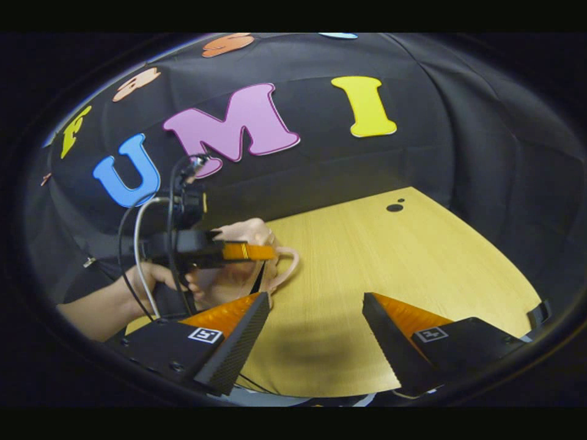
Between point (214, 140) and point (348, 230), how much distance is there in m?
0.523

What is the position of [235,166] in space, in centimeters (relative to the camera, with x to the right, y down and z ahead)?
(-19.0, -19.9, 55.8)

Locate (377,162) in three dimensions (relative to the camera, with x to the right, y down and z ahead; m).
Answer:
(0.286, -0.237, 0.569)

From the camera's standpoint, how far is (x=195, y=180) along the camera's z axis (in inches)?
22.48

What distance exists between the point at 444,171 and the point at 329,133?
56.0 cm

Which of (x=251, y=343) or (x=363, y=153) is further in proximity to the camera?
(x=363, y=153)

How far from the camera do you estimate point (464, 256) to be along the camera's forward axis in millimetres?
267

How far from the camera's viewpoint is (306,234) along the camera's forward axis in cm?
58.2

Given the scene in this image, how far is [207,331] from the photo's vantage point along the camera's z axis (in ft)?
0.227

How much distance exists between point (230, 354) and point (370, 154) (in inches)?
25.78

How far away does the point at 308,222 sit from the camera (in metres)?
0.644

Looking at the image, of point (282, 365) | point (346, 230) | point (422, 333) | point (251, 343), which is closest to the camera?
point (422, 333)

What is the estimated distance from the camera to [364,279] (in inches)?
13.88

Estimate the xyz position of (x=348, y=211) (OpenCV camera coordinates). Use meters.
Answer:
(0.187, -0.034, 0.613)

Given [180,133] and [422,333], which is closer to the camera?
[422,333]

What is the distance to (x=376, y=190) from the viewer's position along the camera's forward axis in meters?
0.652

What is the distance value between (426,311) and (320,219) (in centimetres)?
55.3

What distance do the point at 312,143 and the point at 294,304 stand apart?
1.653 ft

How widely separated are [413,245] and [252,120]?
1.924 feet

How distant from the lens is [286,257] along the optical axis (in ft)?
1.663

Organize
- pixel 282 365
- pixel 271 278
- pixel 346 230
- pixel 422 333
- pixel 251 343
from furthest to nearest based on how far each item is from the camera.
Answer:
pixel 346 230 > pixel 271 278 > pixel 282 365 > pixel 251 343 > pixel 422 333

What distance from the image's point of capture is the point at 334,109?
1.455 ft

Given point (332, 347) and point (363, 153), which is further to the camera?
point (363, 153)
